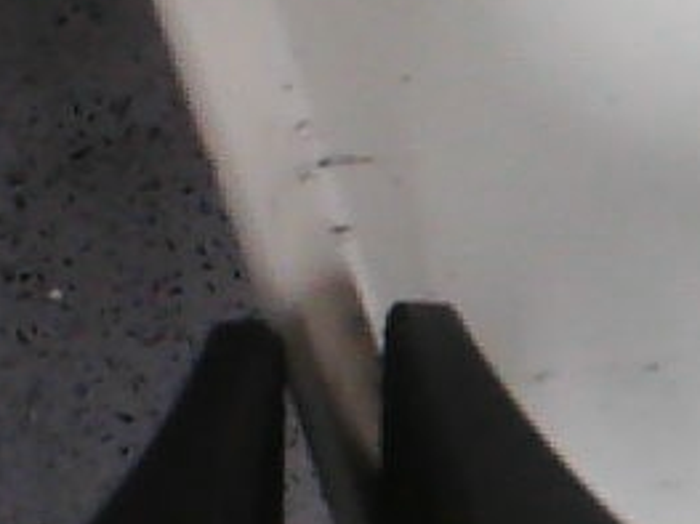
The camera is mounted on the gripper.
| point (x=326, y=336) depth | 4.9 in |
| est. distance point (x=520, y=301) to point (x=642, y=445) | 0.8 in |
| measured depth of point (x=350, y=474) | 4.8 in |
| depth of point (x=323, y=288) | 5.2 in |
